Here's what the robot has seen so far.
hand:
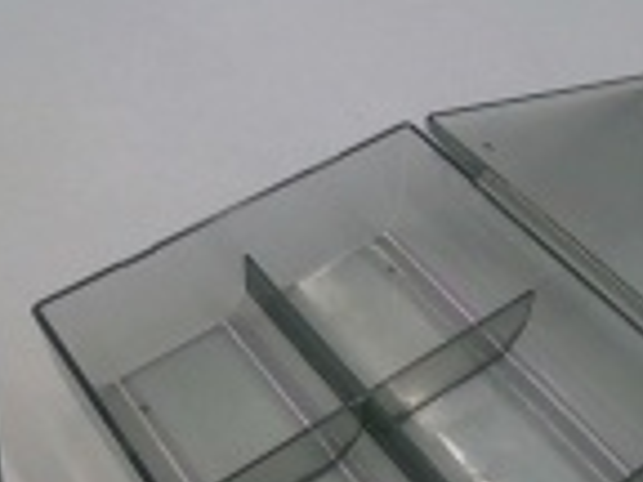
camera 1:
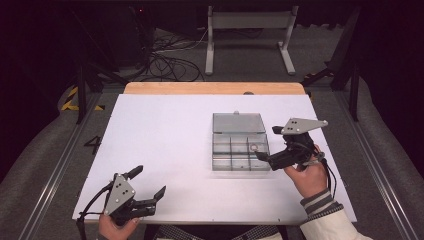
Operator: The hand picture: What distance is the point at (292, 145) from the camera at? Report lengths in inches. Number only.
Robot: 13.9
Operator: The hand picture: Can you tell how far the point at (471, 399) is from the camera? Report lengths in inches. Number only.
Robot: 10.9
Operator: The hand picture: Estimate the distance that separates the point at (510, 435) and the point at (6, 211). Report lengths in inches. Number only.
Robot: 7.2
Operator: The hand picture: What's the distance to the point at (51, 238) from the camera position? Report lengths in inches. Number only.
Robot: 12.8
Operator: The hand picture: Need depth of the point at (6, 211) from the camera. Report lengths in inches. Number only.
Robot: 13.1
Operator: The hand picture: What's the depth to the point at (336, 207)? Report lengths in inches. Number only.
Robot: 11.6
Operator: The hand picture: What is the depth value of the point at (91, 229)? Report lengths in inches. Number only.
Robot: 12.8
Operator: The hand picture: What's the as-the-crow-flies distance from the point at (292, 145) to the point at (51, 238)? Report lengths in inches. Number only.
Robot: 3.6
